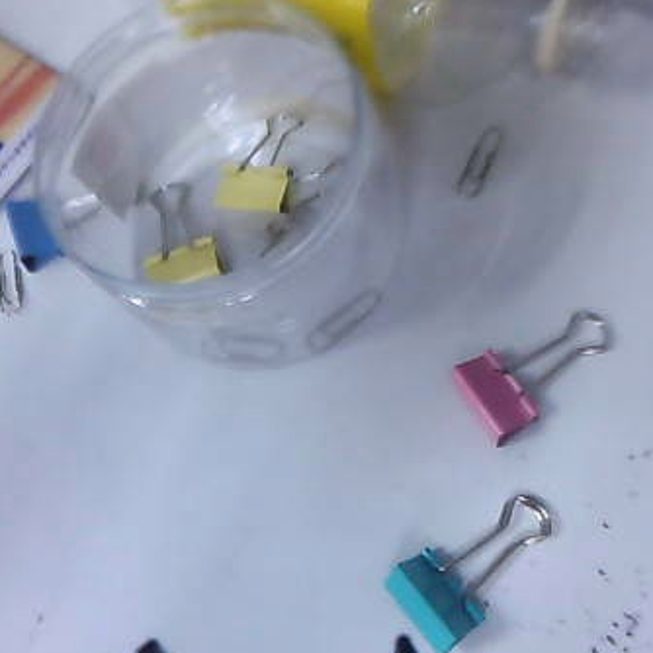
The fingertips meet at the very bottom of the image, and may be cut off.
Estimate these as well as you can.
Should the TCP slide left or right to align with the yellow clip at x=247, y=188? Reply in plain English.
Relative to the end effector, the yellow clip at x=247, y=188 falls on the left.
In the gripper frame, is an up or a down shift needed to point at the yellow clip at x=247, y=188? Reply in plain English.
In the end effector's frame, the vertical direction toward the yellow clip at x=247, y=188 is down.
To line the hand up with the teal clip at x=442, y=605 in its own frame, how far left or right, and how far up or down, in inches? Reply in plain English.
The alignment correction needed for the teal clip at x=442, y=605 in gripper coordinates is 1.1 in to the right and 4.6 in down.
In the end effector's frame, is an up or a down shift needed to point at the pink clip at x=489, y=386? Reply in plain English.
In the gripper's own frame, pointing straight at the pink clip at x=489, y=386 requires the gripper to move down.
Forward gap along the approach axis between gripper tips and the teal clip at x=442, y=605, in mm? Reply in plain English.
Depth-wise, along the approach, the teal clip at x=442, y=605 lies in front of the fingers by 103 mm.
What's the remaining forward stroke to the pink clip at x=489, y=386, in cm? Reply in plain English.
The fingertips would come level with the pink clip at x=489, y=386 after a forward move of 15.3 cm.
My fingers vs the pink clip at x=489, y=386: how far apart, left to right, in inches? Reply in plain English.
The arm's lateral step to align the jaws with the pink clip at x=489, y=386 is 1.6 in to the right.
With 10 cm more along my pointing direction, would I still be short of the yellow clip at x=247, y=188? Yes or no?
yes
